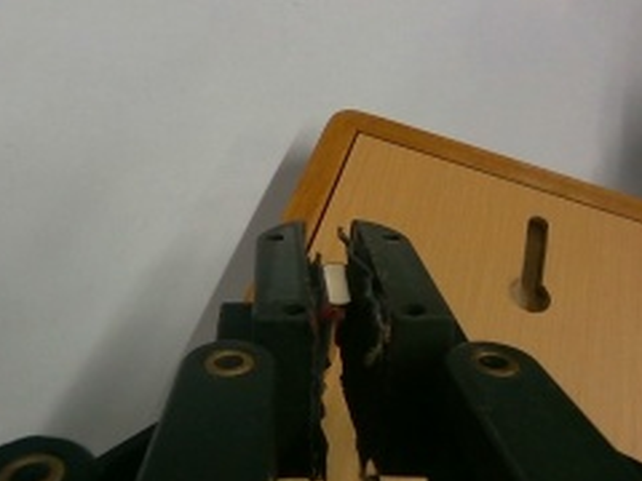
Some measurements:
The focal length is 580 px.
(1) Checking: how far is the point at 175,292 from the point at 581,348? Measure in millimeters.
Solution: about 94 millimeters
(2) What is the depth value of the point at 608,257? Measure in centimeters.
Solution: about 14.9 centimeters
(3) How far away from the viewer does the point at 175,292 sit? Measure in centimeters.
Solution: about 14.5 centimeters
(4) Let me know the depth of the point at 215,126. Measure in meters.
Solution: about 0.177 meters
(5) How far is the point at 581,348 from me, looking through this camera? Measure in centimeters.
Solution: about 12.4 centimeters
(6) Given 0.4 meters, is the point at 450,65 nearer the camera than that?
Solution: yes
